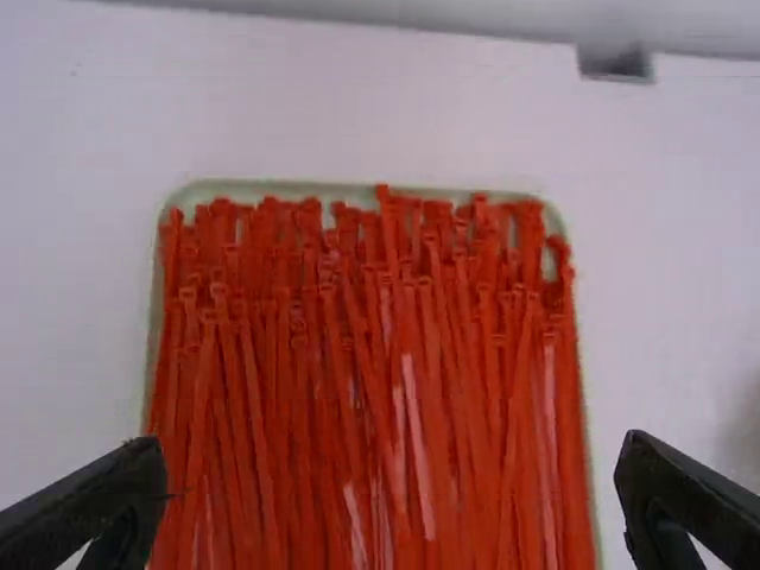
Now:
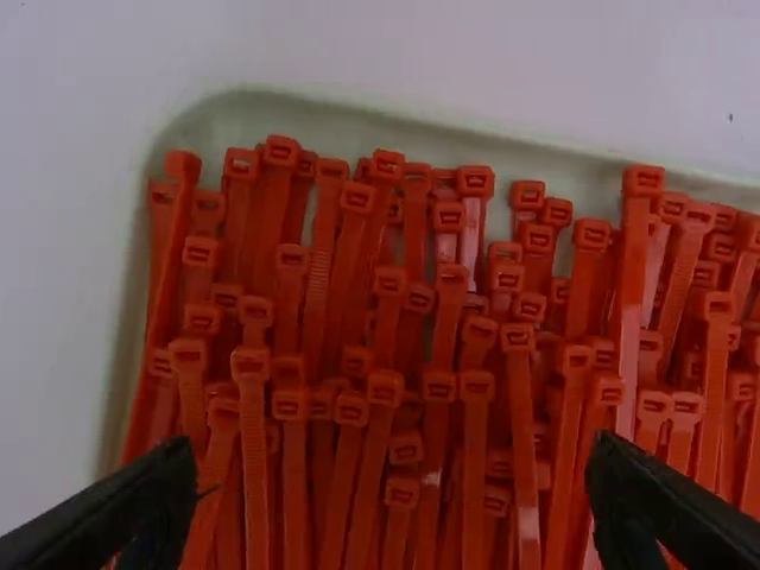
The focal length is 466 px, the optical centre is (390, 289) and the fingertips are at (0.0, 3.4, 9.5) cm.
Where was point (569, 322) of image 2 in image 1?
[367, 258]
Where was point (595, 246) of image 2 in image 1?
[370, 222]
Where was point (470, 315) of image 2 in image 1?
[320, 261]
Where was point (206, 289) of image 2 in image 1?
[192, 266]
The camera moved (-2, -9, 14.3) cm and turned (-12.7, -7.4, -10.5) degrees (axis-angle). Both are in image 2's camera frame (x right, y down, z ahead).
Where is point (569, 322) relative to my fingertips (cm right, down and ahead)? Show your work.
Same point in image 1: (367, 258)
Lens distortion: small
Without the rotation = (367, 258) rotated by (12.7, 7.4, 10.5) degrees = (444, 153)
Shift in y = 153 − 322 = -169 px
Pixels from centre = 153 − 289 = -136 px
Depth = (focal length × move down − pixels from centre × move ahead) / shift = (466 × (-9) − (-136) × 14.3) / (-169) = (-4194 − (-1944.8)) / (-169) = -2249.2 / (-169) = 13.3 cm
Right of the camera = (x − centre x) × depth / focal length = (569 − 390) × 13.3 / 466 = 5.1 cm
Down from the camera = (y − centre y) × depth / focal length = (322 − 289) × 13.3 / 466 = 0.9 cm
Offset = (right, down, depth) − fingertips = (5.1, 0.9, 13.3) − (0.0, 3.4, 9.5) = (5.1, -2.5, 3.8) cm
Between the fingers? no
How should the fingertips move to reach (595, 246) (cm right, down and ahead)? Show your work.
Same point in image 1: (370, 222)
Lens distortion: small
Without the rotation = (370, 222) rotated by (12.7, 7.4, 10.5) degrees = (454, 114)
Shift in x = 454 − 595 = -141 px
Pixels from centre = 454 − 390 = 64 px
Depth = (focal length × move right − pixels from centre × move ahead) / shift = (466 × (-2) − 64 × 14.3) / (-141) = (-932 − 915.2) / (-141) = -1847.2 / (-141) = 13.1 cm
Right of the camera = (x − centre x) × depth / focal length = (595 − 390) × 13.1 / 466 = 5.8 cm
Down from the camera = (y − centre y) × depth / focal length = (246 − 289) × 13.1 / 466 = -1.2 cm
Offset = (right, down, depth) − fingertips = (5.8, -1.2, 13.1) − (0.0, 3.4, 9.5) = (5.8, -4.6, 3.6) cm
Between the fingers? no
